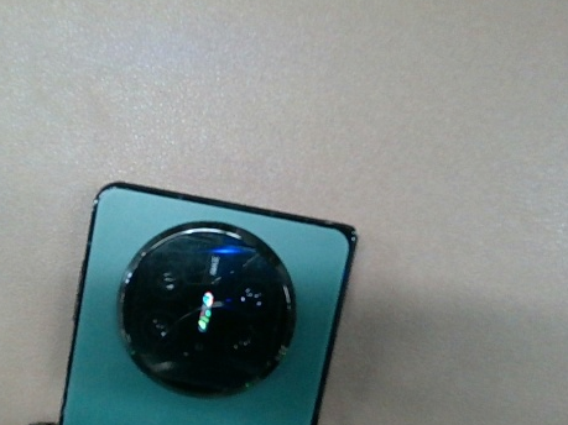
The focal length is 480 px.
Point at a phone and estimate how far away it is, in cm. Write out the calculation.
Position in the image: (202, 387)
Edges: (69, 368), (317, 415)
Apparent span = sqrt((317 - 69)^2 + (415 - 368)^2) = 252 px
Physical span ≈ 6.9 cm
Depth = focal length * physical span / apparent span = 480 * 6.9 / 252 = 13.1 cm
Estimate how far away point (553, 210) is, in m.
0.134
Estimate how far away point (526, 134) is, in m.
0.132
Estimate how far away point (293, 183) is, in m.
0.136
